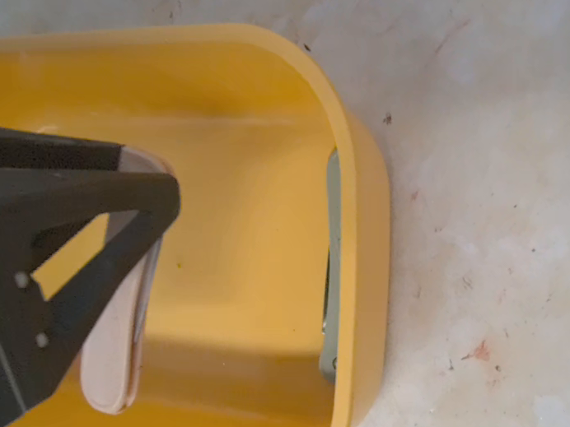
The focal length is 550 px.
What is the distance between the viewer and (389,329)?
0.238 meters

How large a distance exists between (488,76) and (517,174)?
1.52 inches

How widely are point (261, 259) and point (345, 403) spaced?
0.099 metres

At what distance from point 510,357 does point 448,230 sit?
56 millimetres

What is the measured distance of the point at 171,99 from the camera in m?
0.282

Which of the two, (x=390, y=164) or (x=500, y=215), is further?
(x=390, y=164)

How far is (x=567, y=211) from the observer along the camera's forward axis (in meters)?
0.199

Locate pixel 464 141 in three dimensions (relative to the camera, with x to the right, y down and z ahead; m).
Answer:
(0.075, -0.028, 0.222)

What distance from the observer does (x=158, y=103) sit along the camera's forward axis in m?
0.288

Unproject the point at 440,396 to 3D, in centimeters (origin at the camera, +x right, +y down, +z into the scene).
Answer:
(6.7, 7.4, 22.6)

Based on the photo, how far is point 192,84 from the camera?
0.851 feet

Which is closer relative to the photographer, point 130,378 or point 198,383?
point 130,378

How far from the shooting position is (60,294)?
0.173 m

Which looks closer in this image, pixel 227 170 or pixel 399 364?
pixel 399 364

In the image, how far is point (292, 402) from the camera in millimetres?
258

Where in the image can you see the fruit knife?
(111, 355)

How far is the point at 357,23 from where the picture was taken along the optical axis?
0.249 metres

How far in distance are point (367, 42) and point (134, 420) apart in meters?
0.194
